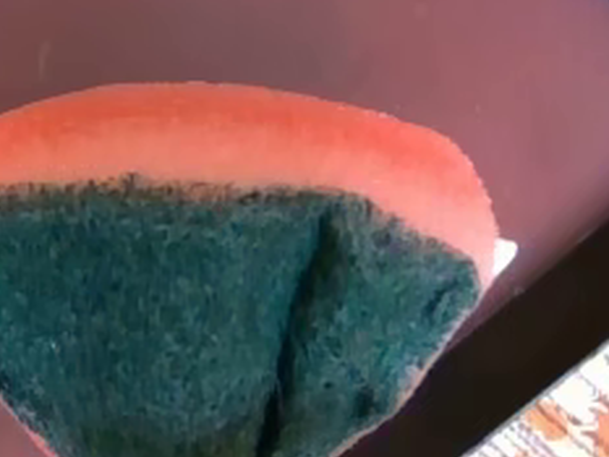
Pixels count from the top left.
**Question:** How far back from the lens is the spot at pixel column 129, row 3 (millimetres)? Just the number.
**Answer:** 209

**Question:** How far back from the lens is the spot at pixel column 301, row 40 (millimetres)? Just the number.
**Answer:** 217

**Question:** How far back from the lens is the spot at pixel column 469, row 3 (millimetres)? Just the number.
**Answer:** 220

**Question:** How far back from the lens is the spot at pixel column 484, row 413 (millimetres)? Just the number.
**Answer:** 205

